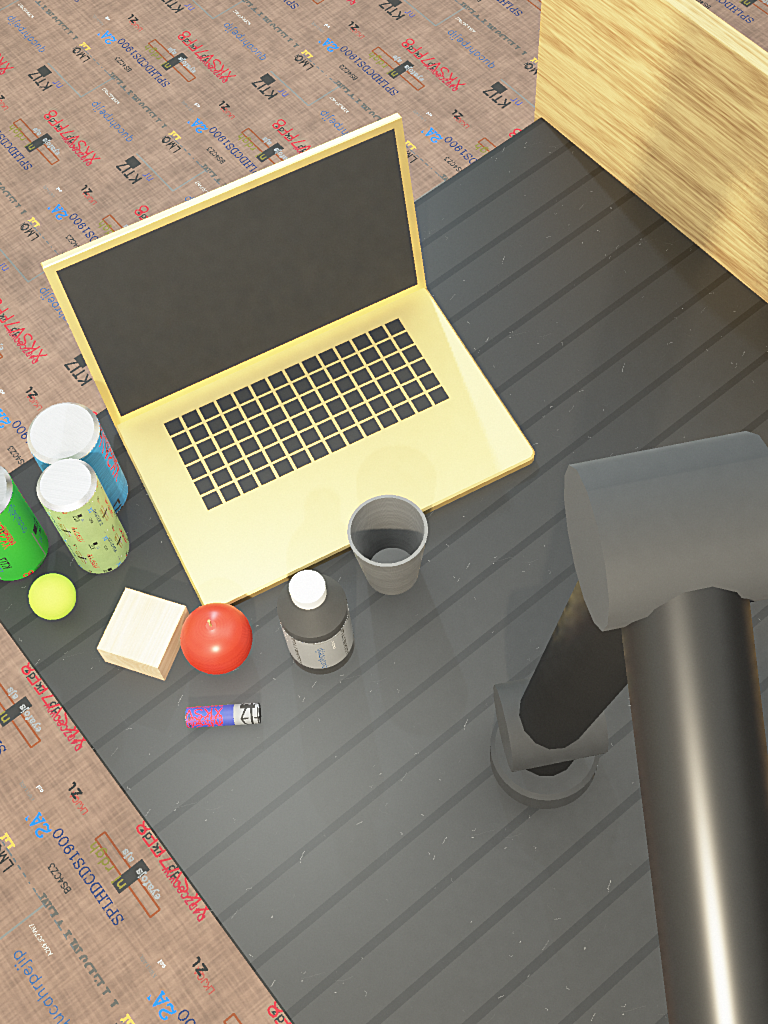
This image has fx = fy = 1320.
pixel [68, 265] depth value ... 115.9cm
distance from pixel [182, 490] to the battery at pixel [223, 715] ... 23.7cm
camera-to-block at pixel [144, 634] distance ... 118.9cm
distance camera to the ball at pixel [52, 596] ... 120.4cm
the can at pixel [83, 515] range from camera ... 115.5cm
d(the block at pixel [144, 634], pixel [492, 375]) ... 43.5cm
